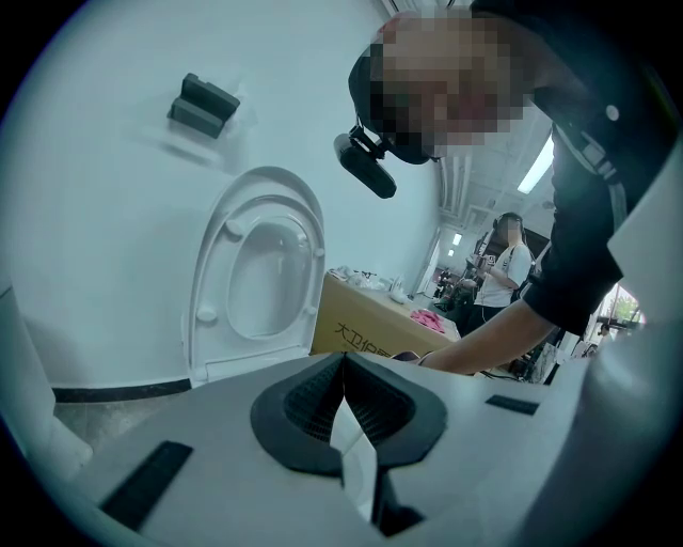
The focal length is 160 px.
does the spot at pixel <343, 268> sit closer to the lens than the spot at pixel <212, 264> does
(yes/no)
No.

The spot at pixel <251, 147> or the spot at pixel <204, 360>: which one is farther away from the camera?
spot at pixel <251, 147>

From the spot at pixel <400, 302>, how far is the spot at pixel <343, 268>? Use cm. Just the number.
47.3

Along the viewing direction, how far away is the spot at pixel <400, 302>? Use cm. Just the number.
108.5

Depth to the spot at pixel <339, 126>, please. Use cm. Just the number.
63.9

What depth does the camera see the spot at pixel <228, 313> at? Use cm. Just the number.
30.3

